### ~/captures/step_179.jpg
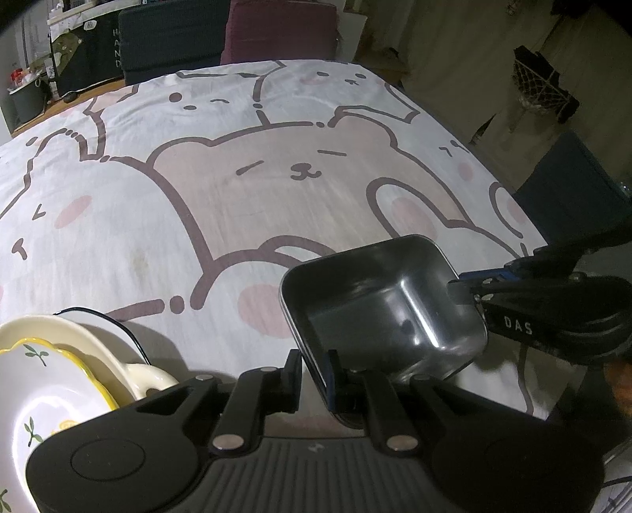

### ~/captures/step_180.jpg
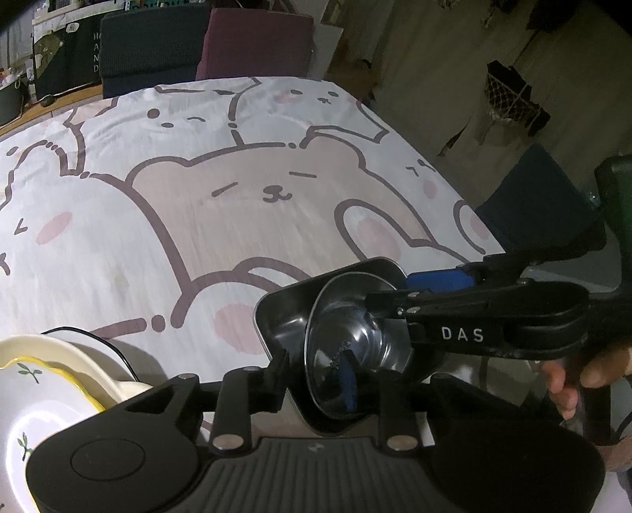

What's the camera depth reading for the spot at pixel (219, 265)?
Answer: 10.2 in.
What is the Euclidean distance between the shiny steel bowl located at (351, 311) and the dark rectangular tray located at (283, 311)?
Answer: 1.9 in.
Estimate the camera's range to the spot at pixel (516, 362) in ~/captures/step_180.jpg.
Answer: 12.2 in.
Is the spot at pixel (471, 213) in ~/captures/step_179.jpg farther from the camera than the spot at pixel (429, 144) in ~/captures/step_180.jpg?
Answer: No.
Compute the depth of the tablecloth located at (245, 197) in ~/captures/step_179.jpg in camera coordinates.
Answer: 10.7 in.
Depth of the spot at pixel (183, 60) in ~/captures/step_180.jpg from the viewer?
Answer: 30.1 in.
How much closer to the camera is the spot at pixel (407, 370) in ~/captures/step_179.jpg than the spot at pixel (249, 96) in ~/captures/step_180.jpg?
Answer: 8.9 in.
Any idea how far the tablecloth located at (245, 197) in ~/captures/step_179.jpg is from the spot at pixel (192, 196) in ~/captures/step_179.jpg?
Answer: 2.1 in.
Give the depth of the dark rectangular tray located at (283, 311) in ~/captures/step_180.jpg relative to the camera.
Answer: 7.8 in.
